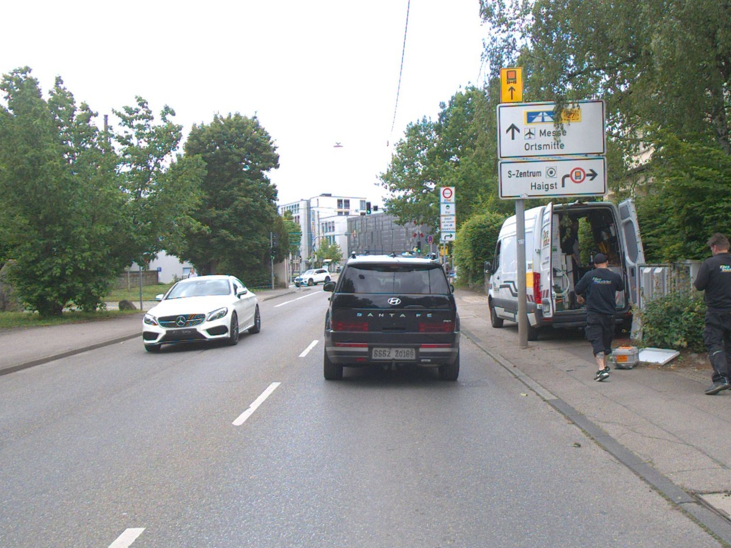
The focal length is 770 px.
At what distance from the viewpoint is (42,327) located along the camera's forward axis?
75.9 feet

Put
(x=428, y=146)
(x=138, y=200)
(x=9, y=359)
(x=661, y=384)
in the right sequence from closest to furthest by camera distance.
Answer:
1. (x=661, y=384)
2. (x=9, y=359)
3. (x=138, y=200)
4. (x=428, y=146)

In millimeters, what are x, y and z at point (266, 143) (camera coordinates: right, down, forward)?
(-6542, -8277, 51513)

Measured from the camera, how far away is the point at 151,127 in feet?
88.7

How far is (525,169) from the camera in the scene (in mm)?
14469

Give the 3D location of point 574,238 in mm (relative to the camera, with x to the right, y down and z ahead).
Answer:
(4296, -688, 15668)

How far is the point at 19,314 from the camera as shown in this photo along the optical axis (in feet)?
90.3

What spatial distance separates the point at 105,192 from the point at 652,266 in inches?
666

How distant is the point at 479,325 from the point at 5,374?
1141 centimetres

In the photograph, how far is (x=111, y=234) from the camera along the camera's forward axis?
2550cm

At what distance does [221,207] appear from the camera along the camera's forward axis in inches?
2091

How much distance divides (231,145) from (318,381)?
41.8 meters

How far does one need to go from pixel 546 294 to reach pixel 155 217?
17.1 metres

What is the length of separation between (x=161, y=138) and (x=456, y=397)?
20127 millimetres

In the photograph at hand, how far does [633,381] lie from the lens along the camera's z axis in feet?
32.7

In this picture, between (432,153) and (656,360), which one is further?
(432,153)

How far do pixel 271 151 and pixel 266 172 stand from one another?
5.88ft

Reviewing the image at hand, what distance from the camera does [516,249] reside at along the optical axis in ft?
54.5

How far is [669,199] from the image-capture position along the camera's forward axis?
43.0 feet

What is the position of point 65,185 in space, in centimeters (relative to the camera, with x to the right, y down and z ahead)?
(-897, -253, 2351)

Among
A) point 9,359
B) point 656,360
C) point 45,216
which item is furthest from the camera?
point 45,216

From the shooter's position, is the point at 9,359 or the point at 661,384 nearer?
the point at 661,384

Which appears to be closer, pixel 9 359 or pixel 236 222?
pixel 9 359
